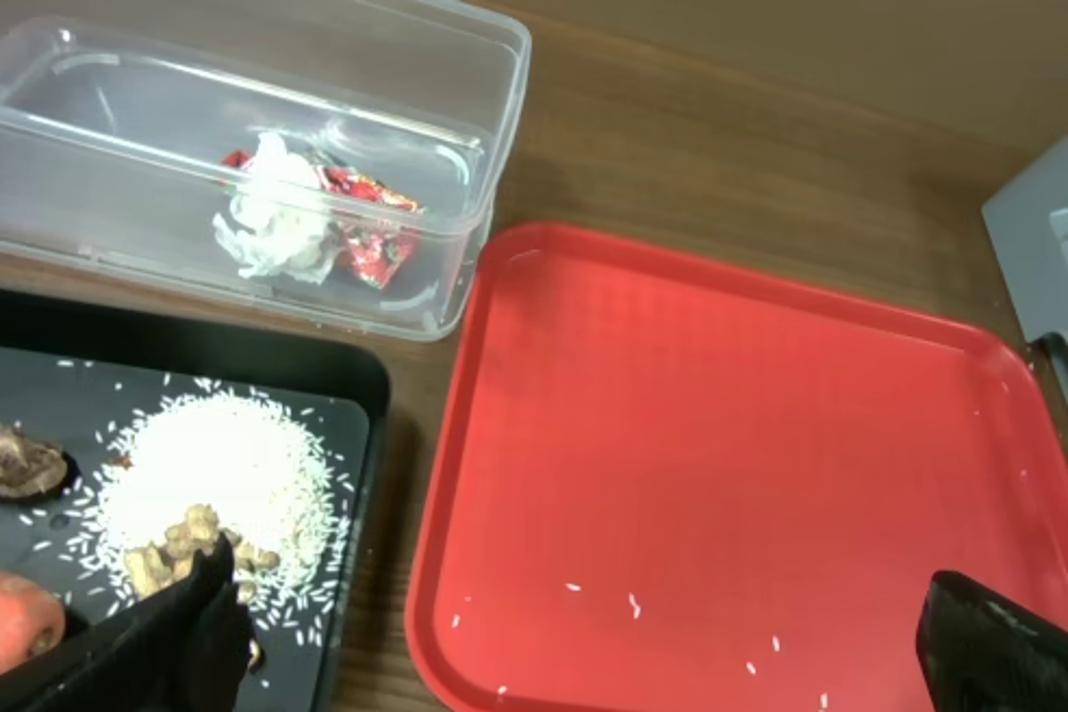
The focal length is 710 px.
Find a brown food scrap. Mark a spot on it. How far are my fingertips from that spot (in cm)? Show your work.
Where the fingertips would meet: at (574, 608), depth ≈ 9.5 cm
Brown food scrap: at (14, 465), depth ≈ 29.4 cm
Ahead = object depth - fingertip depth = 29.4 - 9.5 = 19.9 cm
Right of the fingertips ≈ -23.9 cm
Down from the fingertips ≈ 1.1 cm
Straight-line distance = √(ahead² + right² + down²) = √(19.9² + (-23.9)² + 1.1²) = 31.1 cm
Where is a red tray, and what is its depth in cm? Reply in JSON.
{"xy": [747, 443], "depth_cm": 42.7}
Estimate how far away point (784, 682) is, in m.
0.355
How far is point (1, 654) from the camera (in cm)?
26.1
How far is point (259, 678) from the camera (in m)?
0.299
